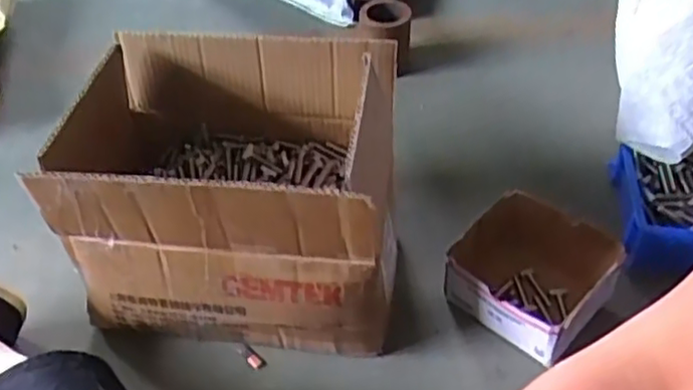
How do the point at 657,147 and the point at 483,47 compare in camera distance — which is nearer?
the point at 657,147

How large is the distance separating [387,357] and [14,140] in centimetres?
71.3

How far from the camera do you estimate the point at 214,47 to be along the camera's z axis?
75.0 cm

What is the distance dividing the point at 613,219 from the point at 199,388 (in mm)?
631

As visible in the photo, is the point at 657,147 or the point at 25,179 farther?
the point at 657,147

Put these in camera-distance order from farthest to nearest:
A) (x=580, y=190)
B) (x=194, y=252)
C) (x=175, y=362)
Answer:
(x=580, y=190) → (x=175, y=362) → (x=194, y=252)

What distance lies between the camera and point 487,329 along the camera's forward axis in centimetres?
79.4

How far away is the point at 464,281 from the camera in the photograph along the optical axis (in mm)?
766

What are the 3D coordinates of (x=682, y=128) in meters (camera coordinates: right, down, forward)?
(0.387, -0.077, 0.798)

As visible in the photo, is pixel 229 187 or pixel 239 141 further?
pixel 239 141

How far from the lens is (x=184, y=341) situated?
784 millimetres

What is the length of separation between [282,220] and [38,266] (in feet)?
1.599

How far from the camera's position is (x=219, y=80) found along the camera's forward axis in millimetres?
795

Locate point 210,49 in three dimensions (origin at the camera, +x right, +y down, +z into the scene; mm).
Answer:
(-155, -165, 754)

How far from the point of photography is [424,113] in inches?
40.19

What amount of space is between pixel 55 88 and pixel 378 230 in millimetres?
780

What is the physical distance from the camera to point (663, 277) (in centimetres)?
78.4

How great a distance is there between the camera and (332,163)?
83.9 cm

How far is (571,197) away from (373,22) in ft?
1.316

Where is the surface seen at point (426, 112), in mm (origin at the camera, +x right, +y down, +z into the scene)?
(120, -125, 1021)

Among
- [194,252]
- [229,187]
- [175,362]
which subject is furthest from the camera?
[175,362]

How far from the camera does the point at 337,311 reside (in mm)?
707

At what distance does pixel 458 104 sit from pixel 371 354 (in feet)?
1.455
